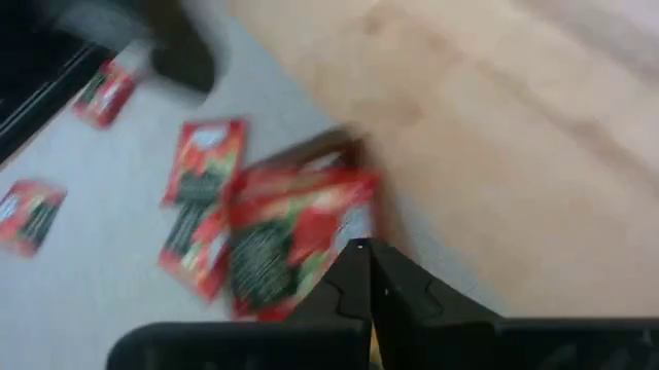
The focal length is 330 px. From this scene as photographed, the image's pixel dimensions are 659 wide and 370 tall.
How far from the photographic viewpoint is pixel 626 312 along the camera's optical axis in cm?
15.4

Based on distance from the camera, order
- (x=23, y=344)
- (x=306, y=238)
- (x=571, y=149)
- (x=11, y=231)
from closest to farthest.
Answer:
(x=306, y=238) < (x=571, y=149) < (x=23, y=344) < (x=11, y=231)

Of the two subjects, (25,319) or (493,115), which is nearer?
(493,115)

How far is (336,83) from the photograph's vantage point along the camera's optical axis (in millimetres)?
251

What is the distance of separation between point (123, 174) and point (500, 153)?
314 millimetres

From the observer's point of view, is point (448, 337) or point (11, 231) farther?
point (11, 231)

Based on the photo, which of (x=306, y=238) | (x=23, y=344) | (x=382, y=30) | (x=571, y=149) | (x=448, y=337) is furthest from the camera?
(x=23, y=344)

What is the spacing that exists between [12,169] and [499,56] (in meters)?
0.50

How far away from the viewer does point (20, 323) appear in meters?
0.30

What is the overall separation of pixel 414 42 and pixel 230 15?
18.8 cm

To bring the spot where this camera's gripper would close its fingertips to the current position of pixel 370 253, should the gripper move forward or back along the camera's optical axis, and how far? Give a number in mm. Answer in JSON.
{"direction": "back", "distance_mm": 18}

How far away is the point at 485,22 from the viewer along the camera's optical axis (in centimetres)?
22.2

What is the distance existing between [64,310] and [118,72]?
0.781ft

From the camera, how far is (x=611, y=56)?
0.618ft

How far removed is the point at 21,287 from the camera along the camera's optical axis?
310mm

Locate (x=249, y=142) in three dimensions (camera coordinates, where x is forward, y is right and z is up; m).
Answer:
(0.264, -0.065, 0.037)

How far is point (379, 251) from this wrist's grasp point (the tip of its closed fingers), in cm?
1.8

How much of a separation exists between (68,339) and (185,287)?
123 mm

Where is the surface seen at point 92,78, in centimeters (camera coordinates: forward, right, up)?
(37.1, -27.0, 12.4)

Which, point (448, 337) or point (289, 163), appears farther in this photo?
point (289, 163)

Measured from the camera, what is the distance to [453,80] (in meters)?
0.22

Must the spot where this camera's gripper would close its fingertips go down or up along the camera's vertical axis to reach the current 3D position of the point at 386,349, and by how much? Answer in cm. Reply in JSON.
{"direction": "down", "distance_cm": 2.0}

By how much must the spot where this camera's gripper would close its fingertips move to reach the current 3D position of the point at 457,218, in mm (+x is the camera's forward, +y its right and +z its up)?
(83, 62, 2)

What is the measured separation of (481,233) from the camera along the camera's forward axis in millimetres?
186

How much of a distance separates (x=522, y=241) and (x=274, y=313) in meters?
0.13

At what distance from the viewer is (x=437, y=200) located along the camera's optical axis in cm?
20.0

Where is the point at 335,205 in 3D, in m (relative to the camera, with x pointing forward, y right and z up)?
(0.161, 0.001, -0.008)
